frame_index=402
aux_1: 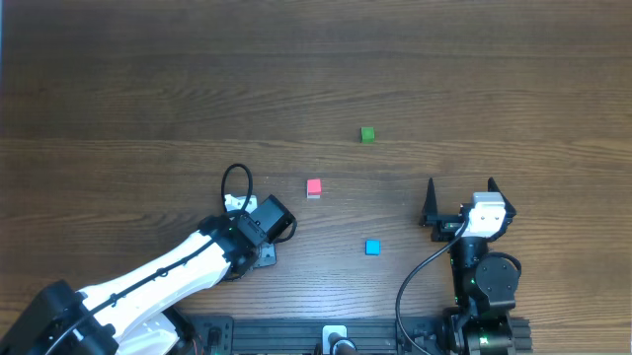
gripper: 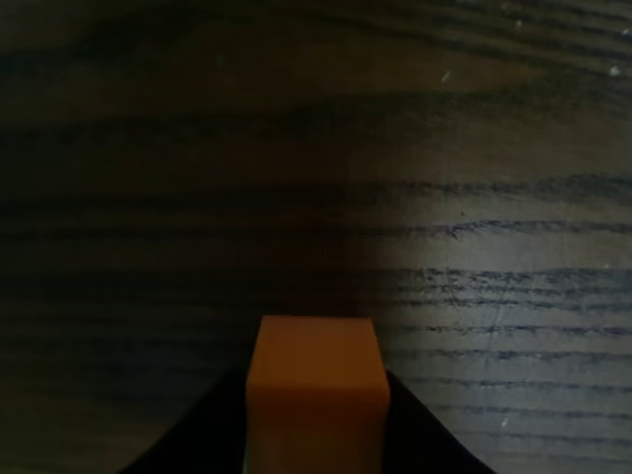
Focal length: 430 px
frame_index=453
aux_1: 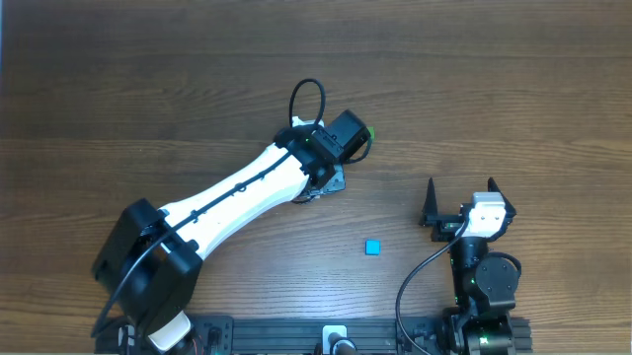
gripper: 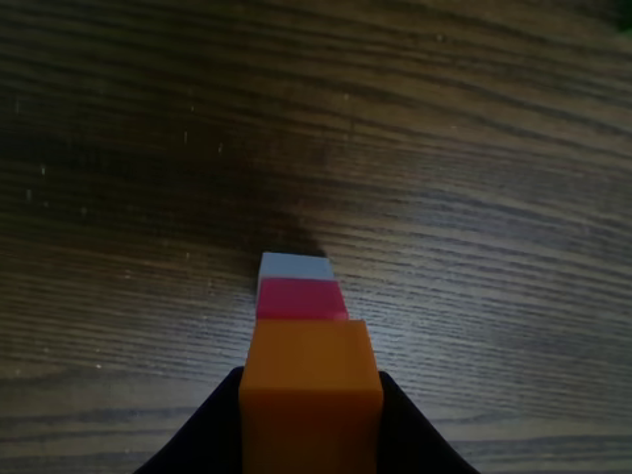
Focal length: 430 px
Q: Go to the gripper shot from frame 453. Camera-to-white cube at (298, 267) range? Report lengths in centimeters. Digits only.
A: 14.6
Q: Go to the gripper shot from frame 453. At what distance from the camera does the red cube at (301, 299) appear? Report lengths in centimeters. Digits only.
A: 11.6
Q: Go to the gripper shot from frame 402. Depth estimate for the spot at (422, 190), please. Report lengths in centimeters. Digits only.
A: 9.3
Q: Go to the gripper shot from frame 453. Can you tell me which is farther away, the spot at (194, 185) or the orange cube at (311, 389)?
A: spot at (194, 185)
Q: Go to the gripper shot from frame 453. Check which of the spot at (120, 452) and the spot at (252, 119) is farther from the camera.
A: spot at (120, 452)
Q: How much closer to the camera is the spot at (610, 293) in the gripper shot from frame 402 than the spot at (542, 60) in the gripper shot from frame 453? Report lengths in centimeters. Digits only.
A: 5.9
